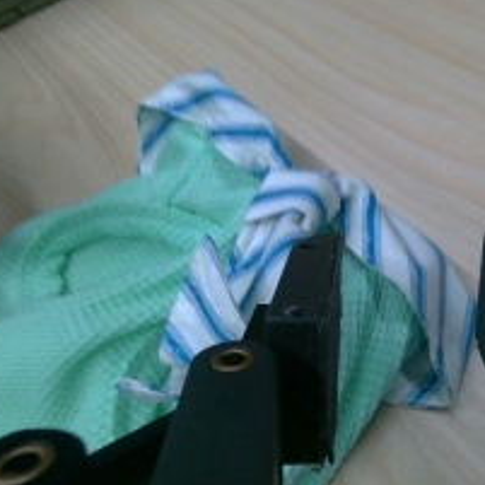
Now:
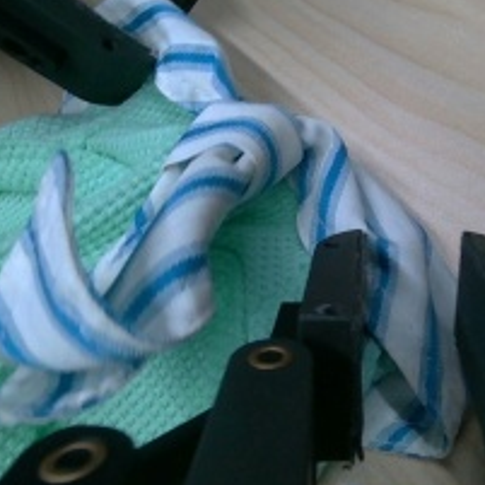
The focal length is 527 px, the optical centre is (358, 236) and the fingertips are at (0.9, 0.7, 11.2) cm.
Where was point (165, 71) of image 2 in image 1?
[231, 142]
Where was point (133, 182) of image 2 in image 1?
[217, 231]
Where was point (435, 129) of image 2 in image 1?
[436, 190]
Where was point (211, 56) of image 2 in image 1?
[267, 132]
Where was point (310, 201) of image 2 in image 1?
[352, 238]
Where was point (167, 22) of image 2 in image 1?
[225, 103]
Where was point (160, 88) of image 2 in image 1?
[228, 155]
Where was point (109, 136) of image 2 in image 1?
[189, 195]
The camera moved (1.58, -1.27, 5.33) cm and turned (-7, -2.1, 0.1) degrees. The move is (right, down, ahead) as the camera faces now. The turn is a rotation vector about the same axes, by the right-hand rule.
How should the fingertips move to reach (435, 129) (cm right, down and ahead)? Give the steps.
Match in image 1: (436, 190)
Lens distortion: small
With the camera's turn undone = (436, 190) rotated by (7, 2.1, -0.1) degrees = (457, 123)
Shift in x = 457 - 435 = 22 px
Pixels from centre = 457 - 358 = 99 px
Depth = (focal length × move right - pixels from centre × move ahead) / shift = (527 × 1.58 - 99 × 5.33) / 22 = (832.66 - 527.67) / 22 = 304.99 / 22 = 13.9 cm
Right of the camera = (x - centre x) × depth / focal length = (435 - 358) × 13.9 / 527 = 2.0 cm
Down from the camera = (y - centre y) × depth / focal length = (129 - 236) × 13.9 / 527 = -2.8 cm
Offset = (right, down, depth) - fingertips = (2.0, -2.8, 13.9) - (0.9, 0.7, 11.2) = (1.1, -3.5, 2.7) cm
Would the fingertips close on that exact spot? no
